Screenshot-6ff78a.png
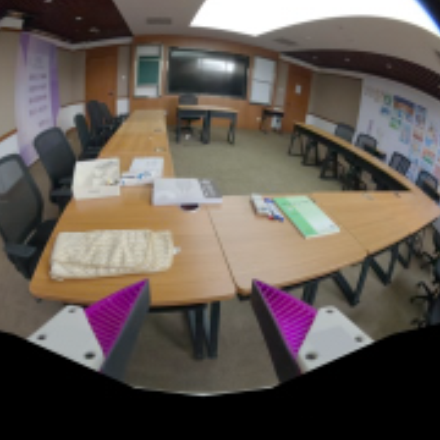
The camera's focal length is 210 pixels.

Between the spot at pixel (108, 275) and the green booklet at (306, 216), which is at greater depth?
green booklet at (306, 216)
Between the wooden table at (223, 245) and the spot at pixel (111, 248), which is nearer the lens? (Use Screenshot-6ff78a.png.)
spot at pixel (111, 248)
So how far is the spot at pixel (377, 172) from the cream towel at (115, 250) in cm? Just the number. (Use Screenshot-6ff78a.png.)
312
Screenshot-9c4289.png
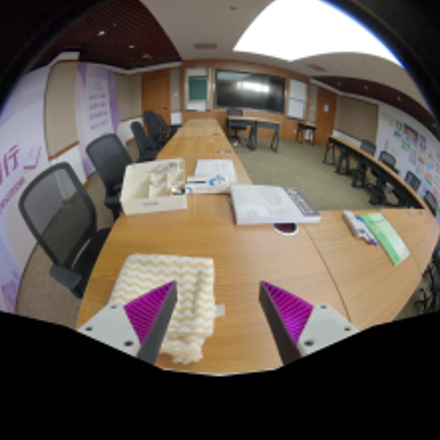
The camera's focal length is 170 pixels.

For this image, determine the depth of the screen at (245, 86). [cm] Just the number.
412
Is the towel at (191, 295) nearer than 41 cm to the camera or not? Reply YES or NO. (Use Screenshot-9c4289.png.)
YES.
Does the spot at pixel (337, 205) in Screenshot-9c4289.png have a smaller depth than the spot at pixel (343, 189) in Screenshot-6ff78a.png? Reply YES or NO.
YES.
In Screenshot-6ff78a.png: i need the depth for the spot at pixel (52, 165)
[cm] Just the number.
120
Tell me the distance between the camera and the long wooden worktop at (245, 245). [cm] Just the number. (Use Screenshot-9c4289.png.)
43
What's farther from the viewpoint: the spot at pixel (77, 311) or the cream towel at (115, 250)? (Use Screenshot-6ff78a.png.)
cream towel at (115, 250)
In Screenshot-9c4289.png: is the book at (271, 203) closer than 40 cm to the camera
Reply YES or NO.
NO.
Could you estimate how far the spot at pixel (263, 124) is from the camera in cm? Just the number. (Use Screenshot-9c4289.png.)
345
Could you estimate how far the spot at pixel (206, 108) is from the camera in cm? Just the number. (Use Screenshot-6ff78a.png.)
388
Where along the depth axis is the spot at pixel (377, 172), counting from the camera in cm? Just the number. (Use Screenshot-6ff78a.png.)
229
